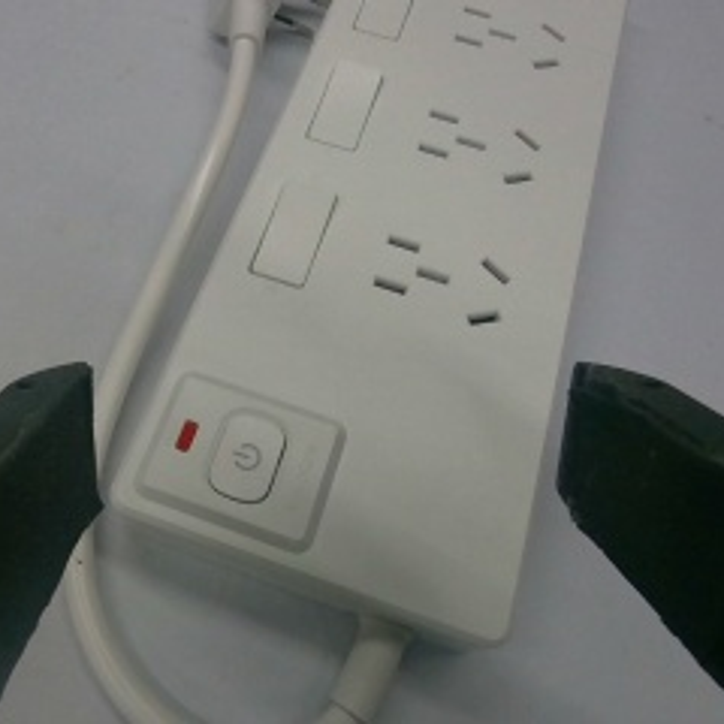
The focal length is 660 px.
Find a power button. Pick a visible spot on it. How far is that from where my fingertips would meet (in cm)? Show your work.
Where the fingertips would meet: pixel (319, 399), depth ≈ 11.2 cm
Power button: pixel (251, 441), depth ≈ 13.9 cm
Ahead = object depth - fingertip depth = 13.9 - 11.2 = 2.7 cm
Right of the fingertips ≈ -1.2 cm
Down from the fingertips ≈ 1.1 cm
Distance = sqrt(ahead^2 + right^2 + down^2) = sqrt(2.7^2 + (-1.2)^2 + 1.1^2) = 3.2 cm
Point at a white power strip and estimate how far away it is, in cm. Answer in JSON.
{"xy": [333, 447], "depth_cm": 14.0}
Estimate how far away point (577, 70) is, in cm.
18.8
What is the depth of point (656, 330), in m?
0.184
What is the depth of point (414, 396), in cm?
14.7
